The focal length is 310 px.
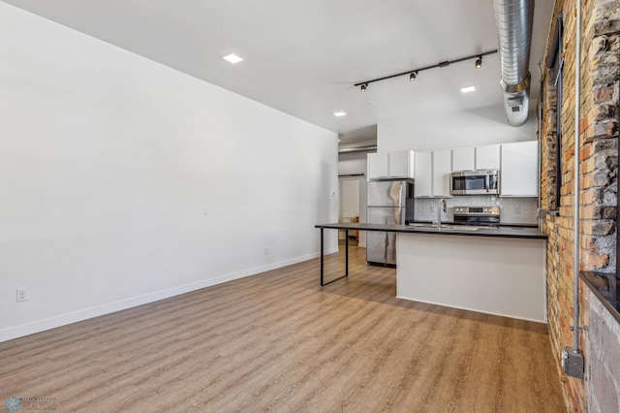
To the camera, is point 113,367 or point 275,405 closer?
point 275,405

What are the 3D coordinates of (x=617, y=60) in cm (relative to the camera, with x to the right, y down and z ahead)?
(124, -59, 127)

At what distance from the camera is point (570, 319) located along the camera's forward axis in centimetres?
174

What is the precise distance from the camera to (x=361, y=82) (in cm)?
444

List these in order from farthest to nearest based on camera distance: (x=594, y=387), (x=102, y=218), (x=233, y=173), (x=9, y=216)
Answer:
(x=233, y=173) → (x=102, y=218) → (x=9, y=216) → (x=594, y=387)

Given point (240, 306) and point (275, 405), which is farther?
point (240, 306)

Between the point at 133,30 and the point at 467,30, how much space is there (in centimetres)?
330

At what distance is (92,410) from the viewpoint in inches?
71.8

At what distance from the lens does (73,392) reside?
2006 millimetres

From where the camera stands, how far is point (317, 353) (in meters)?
2.52

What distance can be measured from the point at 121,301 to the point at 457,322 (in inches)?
143

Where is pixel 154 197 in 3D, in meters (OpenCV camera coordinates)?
(-1.90, -0.11, 3.86)

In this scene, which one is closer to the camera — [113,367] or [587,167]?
[587,167]

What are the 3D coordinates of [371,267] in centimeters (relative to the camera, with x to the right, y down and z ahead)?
(118, 116, 602)

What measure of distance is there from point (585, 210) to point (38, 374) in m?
3.47

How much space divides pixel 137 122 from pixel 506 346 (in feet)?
14.4

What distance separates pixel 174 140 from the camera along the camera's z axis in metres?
4.09

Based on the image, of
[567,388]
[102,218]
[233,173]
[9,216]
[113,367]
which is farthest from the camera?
[233,173]

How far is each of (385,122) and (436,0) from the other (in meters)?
3.89

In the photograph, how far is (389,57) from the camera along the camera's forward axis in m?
3.66

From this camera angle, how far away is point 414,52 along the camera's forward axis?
354cm

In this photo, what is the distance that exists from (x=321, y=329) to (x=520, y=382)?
158 centimetres

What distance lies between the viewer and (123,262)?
140 inches
